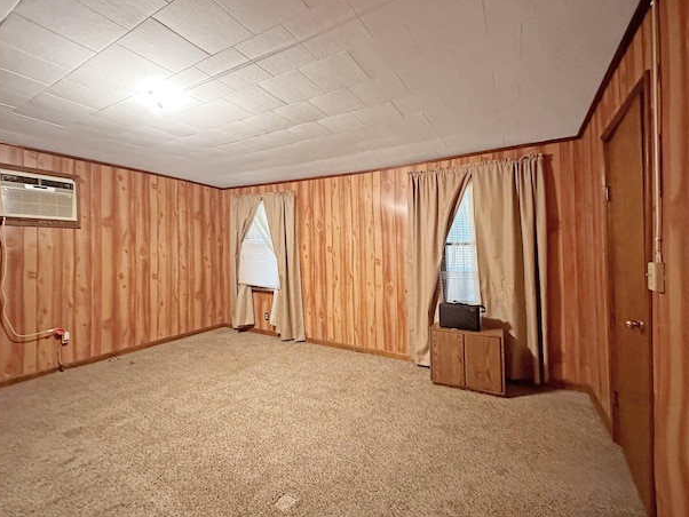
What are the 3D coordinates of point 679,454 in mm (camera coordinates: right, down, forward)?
(1180, 694, 1100)

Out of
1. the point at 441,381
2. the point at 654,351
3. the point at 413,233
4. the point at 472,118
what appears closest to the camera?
the point at 654,351

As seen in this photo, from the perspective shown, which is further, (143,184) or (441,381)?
(143,184)

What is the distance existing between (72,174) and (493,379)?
477 centimetres

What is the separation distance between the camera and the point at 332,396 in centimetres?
268

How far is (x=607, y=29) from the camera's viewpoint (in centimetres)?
146

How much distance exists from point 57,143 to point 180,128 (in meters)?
1.41

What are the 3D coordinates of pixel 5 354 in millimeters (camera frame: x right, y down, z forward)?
(-3259, 919, 2821)

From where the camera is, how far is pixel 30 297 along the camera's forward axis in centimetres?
299

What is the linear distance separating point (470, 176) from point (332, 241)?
1.85m

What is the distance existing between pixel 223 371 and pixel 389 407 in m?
1.83

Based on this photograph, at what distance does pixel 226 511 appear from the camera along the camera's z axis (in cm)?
144

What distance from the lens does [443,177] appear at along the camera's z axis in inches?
132

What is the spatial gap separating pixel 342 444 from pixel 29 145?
3946mm

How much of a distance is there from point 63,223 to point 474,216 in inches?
173

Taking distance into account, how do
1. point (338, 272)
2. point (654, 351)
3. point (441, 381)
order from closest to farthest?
point (654, 351) < point (441, 381) < point (338, 272)

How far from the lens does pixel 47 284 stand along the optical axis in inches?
123

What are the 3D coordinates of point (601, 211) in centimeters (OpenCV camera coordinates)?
(184, -34, 224)

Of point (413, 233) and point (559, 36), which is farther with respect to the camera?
point (413, 233)

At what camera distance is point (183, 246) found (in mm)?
4468

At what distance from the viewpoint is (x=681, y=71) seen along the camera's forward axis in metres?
1.08

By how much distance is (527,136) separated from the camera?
9.27 feet
